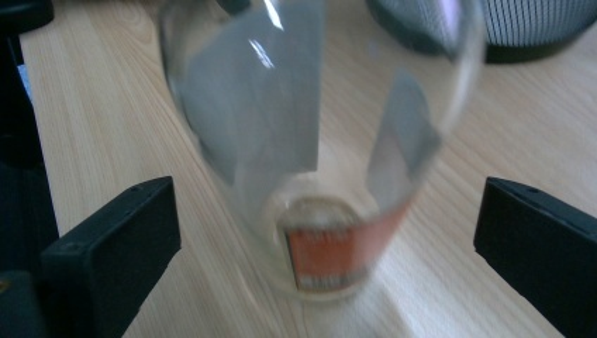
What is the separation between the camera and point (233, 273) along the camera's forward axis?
15.4cm

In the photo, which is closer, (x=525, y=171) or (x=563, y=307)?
(x=563, y=307)

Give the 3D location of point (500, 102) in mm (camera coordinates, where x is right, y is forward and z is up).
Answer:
(141, 210, 47)

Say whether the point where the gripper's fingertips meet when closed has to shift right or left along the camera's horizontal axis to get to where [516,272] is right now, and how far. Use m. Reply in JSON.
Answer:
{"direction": "right", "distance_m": 0.047}

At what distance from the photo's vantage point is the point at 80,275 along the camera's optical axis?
55 mm

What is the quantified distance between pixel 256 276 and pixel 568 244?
0.405ft

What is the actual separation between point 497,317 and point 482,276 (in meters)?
0.018

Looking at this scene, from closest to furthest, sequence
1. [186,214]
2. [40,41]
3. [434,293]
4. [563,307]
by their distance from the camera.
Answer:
[563,307] → [434,293] → [186,214] → [40,41]

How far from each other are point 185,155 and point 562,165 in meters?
0.231

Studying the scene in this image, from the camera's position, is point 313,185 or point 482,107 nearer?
point 313,185

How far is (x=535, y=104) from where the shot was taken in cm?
20.7

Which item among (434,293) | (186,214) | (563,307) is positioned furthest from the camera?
(186,214)

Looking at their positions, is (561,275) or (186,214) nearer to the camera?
(561,275)

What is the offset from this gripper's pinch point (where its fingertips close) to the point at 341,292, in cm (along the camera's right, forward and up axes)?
(1.2, 3.2, -5.0)

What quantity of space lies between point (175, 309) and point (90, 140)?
137 millimetres

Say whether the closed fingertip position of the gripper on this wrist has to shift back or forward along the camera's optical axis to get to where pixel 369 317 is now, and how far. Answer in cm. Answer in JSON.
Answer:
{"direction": "forward", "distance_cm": 2.8}

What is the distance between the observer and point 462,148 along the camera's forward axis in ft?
0.624

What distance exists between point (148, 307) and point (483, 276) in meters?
0.164

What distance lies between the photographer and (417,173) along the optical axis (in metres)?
0.178

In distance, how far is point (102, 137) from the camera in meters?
0.211

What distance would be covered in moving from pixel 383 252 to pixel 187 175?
12.3cm

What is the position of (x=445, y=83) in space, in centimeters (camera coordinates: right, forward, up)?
(10.6, 21.7, 6.1)

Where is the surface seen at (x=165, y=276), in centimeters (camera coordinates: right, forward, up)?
(-6.7, 15.4, -5.4)

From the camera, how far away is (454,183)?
0.177 metres

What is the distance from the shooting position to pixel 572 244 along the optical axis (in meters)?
0.063

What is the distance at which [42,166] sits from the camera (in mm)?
202

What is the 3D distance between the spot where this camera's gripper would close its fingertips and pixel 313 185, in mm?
66
